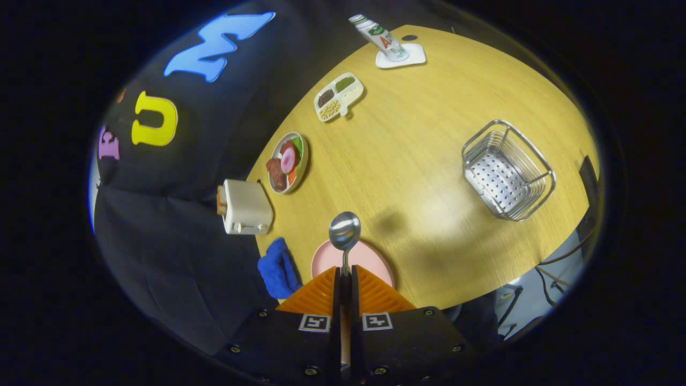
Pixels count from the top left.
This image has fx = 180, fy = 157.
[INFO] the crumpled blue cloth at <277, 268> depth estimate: 40.8 centimetres.
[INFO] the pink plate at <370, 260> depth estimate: 30.1 centimetres.
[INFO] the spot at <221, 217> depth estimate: 78.7 centimetres.
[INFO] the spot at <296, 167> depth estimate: 46.1 centimetres.
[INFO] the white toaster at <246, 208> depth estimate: 46.8 centimetres.
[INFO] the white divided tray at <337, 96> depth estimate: 41.0 centimetres.
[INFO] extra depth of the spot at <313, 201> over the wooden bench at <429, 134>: 16.3 centimetres.
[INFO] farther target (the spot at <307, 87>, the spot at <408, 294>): The spot at <307, 87>.
